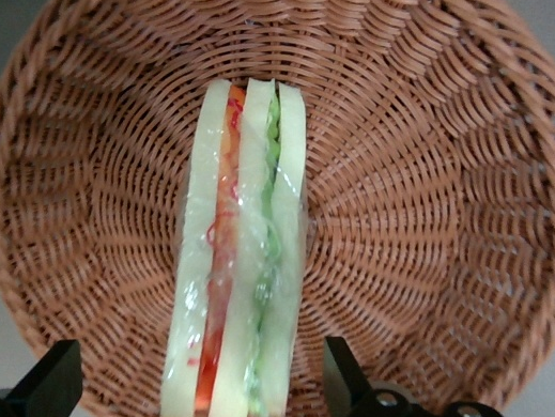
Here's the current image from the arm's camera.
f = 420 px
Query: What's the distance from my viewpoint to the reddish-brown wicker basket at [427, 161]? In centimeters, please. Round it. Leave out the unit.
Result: 22
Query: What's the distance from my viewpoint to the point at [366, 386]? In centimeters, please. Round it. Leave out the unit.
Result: 12
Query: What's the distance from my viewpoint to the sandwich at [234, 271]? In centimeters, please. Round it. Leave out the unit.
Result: 16
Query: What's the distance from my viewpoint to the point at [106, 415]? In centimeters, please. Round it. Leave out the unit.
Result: 24
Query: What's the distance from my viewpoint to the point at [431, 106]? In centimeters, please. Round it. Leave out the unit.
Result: 22
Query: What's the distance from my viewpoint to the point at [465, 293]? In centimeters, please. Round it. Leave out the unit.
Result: 23
